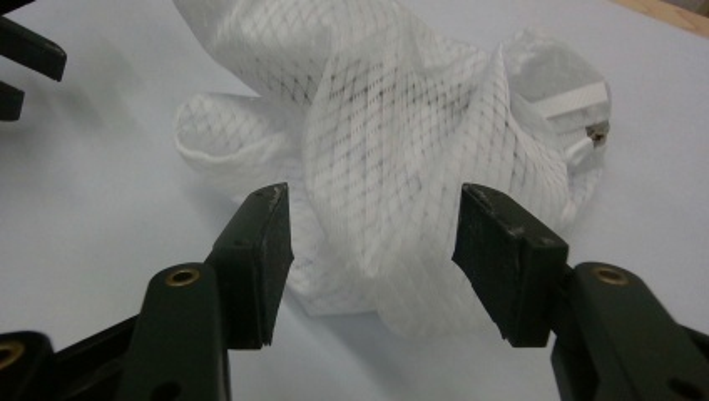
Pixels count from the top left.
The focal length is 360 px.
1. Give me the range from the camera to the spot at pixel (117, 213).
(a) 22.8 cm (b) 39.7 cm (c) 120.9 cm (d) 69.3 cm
a
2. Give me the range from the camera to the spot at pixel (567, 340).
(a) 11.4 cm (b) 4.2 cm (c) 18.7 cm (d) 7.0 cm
d
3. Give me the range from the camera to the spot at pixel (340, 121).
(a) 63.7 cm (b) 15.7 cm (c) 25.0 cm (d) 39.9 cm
b
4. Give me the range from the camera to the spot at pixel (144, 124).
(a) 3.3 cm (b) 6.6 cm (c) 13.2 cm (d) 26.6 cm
d
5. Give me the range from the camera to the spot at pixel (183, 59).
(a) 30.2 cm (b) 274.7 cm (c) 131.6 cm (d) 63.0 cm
a
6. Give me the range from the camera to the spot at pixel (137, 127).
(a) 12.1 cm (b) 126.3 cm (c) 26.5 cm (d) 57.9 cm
c
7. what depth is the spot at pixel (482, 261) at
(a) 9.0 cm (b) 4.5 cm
a
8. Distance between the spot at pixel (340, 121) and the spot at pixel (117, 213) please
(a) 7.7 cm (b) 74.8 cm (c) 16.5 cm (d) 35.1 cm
c
